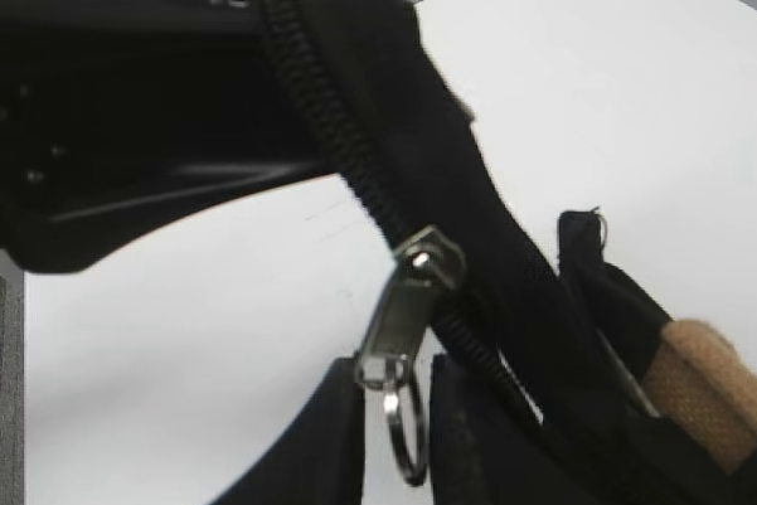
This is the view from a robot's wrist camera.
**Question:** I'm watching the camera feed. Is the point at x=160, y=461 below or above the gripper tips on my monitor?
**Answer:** In the 2D image, the point at x=160, y=461 is below the gripper tips.

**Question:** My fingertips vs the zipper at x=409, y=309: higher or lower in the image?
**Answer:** In the image, the fingertips appear lower than the zipper at x=409, y=309.

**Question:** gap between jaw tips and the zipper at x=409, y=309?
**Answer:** Looks like 0.026 metres.

